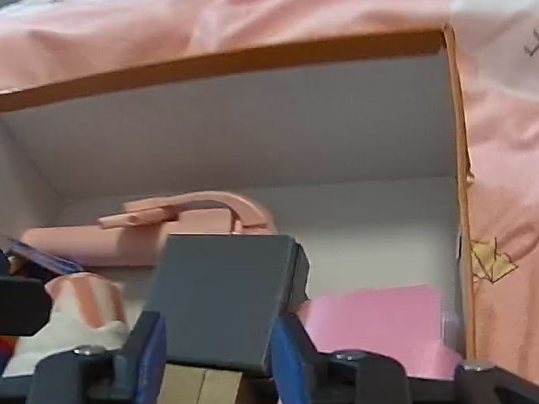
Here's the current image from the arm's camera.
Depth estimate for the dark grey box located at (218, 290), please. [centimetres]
28.3 cm.
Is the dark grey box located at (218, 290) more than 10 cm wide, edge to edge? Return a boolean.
False
